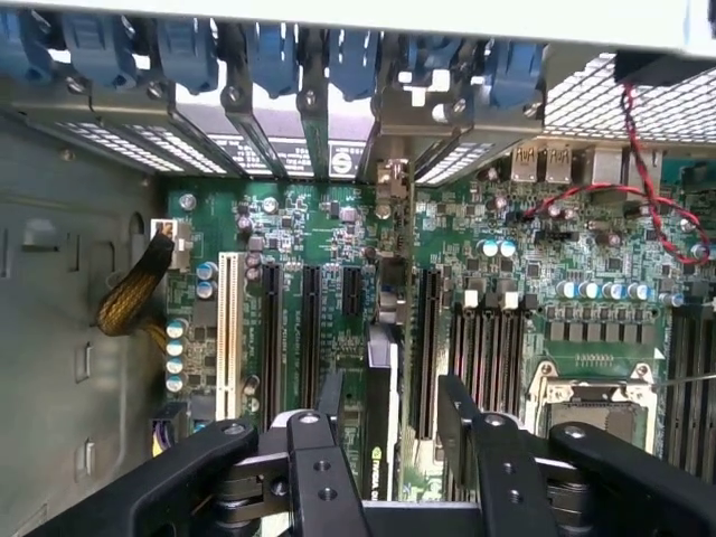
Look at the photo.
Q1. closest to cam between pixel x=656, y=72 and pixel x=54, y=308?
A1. pixel x=656, y=72

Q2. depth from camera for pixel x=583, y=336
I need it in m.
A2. 0.237

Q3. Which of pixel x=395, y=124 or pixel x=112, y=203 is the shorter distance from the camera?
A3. pixel x=395, y=124

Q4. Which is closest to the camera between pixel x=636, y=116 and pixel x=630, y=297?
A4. pixel x=636, y=116

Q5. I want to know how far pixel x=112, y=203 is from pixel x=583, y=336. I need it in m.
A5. 0.241

